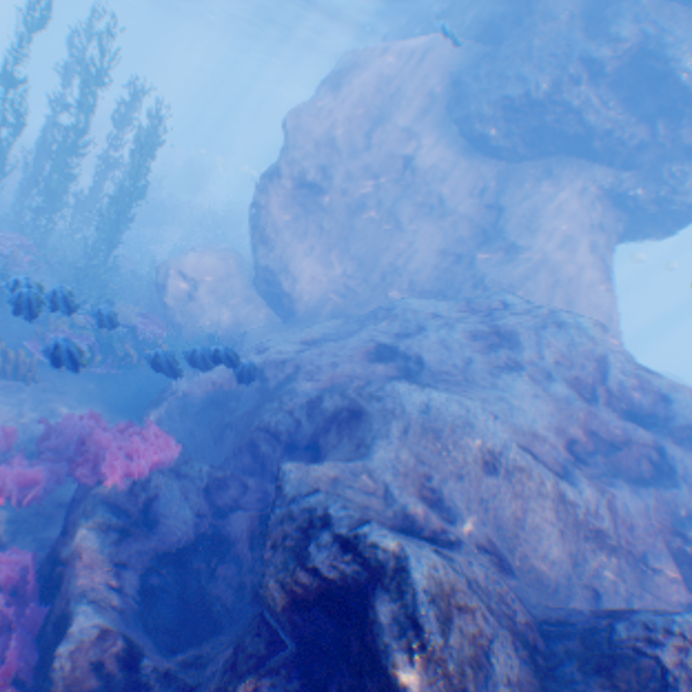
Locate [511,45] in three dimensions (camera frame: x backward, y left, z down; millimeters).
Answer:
(-18366, -3951, -7569)

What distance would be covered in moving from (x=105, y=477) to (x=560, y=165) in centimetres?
1401

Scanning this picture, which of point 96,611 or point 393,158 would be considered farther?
point 393,158

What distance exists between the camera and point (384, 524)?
722 centimetres

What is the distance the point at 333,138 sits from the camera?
1850cm

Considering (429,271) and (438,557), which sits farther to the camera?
(429,271)

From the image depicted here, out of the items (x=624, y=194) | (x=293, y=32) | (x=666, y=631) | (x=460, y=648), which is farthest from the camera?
(x=293, y=32)

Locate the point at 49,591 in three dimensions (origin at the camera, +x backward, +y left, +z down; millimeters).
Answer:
(-7610, 3324, 2724)

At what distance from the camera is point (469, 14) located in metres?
20.7

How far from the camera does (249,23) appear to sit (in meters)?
40.7

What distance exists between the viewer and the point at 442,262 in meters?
17.9

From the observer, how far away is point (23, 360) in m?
13.0

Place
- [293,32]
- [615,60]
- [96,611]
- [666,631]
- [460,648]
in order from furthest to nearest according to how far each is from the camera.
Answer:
[293,32], [615,60], [96,611], [666,631], [460,648]

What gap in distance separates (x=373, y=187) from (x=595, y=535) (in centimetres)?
1145

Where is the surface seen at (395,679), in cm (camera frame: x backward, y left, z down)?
(-497, -27, 218)

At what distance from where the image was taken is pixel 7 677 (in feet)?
23.0

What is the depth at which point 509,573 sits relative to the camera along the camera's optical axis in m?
7.81

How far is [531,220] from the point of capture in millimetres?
17833

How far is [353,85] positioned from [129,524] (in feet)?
46.8

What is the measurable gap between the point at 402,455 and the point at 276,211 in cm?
1128

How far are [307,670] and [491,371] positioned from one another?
6839mm

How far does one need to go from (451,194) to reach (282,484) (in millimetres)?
12900

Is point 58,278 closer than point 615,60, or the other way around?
point 615,60
